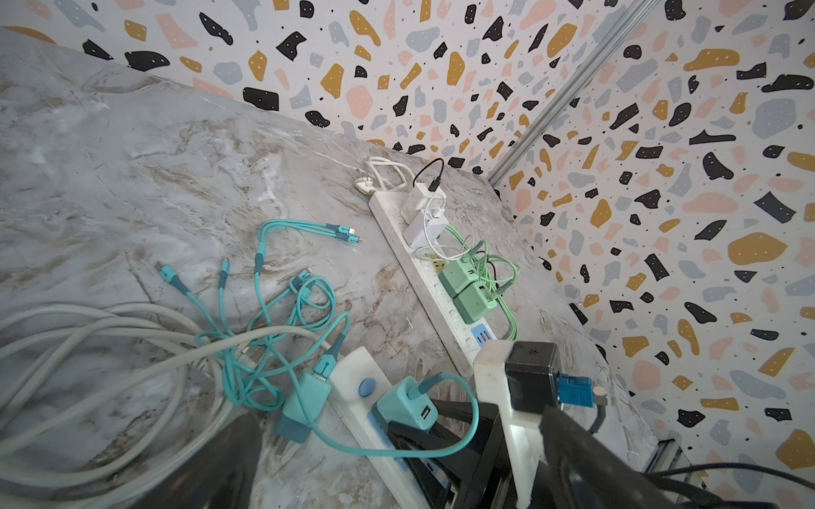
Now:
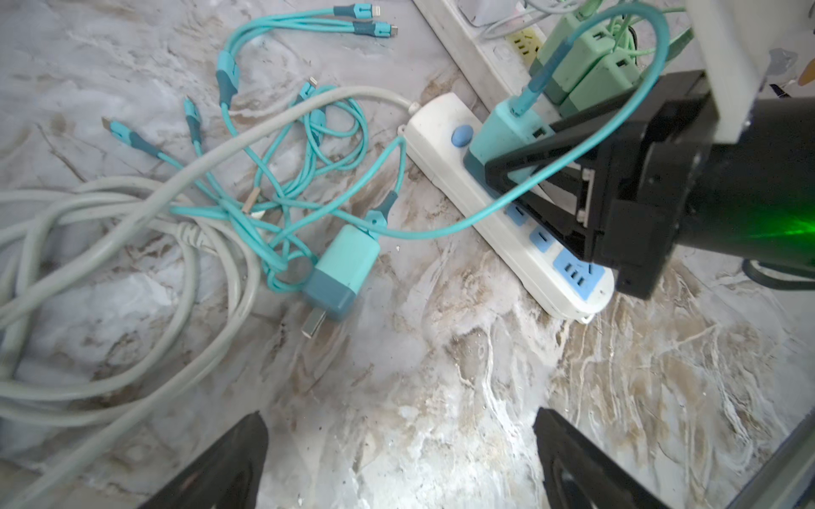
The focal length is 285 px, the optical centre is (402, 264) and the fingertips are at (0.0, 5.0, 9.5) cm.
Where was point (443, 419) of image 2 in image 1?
[370, 507]
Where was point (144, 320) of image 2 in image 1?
[164, 401]
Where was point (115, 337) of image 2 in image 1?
[137, 412]
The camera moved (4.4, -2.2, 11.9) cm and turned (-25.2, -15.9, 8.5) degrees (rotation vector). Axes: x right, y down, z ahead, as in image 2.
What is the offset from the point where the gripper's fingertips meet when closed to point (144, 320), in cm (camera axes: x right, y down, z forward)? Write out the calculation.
Match in image 1: (164, 401)
Lens distortion: small
Corrected for the turn = (164, 401) rotated by (25.2, 15.9, -8.5) degrees = (300, 277)
Parallax in x = 300 − 144 = 156 px
Pixels from centre = 300 − 402 = -102 px
Depth = (focal length × move right − pixels from centre × move ahead) ÷ parallax = (285 × 4.4 − (-102) × 11.9) ÷ 156 = (1254 − (-1213.8)) ÷ 156 = 2467.8 ÷ 156 = 15.8 cm
Right of the camera ≈ -14.3 cm
Down from the camera ≈ 2.9 cm
From the fingertips = (right, down, depth) − fingertips = (-14.3, 2.9, 15.8) − (0.0, 5.0, 9.5) = (-14.3, -2.1, 6.3) cm
Between the fingers? no
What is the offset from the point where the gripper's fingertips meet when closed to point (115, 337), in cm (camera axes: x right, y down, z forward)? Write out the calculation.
Match in image 1: (137, 412)
Lens distortion: small
Corrected for the turn = (137, 412) rotated by (25.2, 15.9, -8.5) degrees = (286, 286)
Parallax in x = 286 − 115 = 171 px
Pixels from centre = 286 − 402 = -116 px
Depth = (focal length × move right − pixels from centre × move ahead) ÷ parallax = (285 × 4.4 − (-116) × 11.9) ÷ 171 = (1254 − (-1380.4)) ÷ 171 = 2634.4 ÷ 171 = 15.4 cm
Right of the camera ≈ -15.6 cm
Down from the camera ≈ 3.7 cm
From the fingertips = (right, down, depth) − fingertips = (-15.6, 3.7, 15.4) − (0.0, 5.0, 9.5) = (-15.6, -1.3, 5.9) cm
Between the fingers? no
